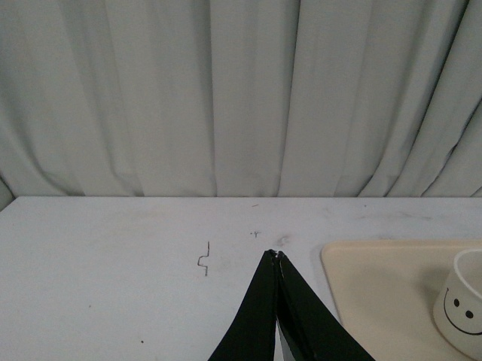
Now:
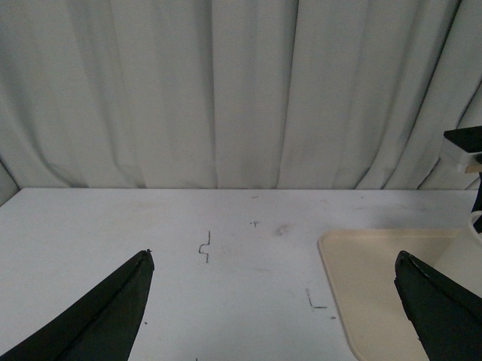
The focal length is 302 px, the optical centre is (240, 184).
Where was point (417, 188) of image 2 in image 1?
[421, 195]
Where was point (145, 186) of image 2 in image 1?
[143, 194]
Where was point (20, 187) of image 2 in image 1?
[15, 196]
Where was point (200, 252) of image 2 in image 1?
[199, 264]
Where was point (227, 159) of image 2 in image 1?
[226, 166]
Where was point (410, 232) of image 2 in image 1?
[415, 242]
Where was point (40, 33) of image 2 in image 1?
[33, 39]
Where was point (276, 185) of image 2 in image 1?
[277, 193]
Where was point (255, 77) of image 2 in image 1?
[255, 84]
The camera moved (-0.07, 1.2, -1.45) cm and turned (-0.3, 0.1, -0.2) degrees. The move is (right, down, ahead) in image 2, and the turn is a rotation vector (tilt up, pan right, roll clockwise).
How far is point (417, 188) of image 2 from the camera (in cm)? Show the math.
Same point in image 1: (421, 195)
Lens distortion: small
Without the rotation = (421, 195) rotated by (0.3, -0.1, 0.2) degrees = (420, 194)
Parallax in y = 194 - 188 = 6 px, too small to triangulate
Depth ≈ 61.4 cm
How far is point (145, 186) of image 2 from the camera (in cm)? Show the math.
Same point in image 1: (143, 194)
Lens distortion: small
Without the rotation = (143, 194) rotated by (0.3, -0.1, 0.2) degrees = (142, 192)
Parallax in y = 192 - 186 = 6 px, too small to triangulate
Depth ≈ 59.8 cm
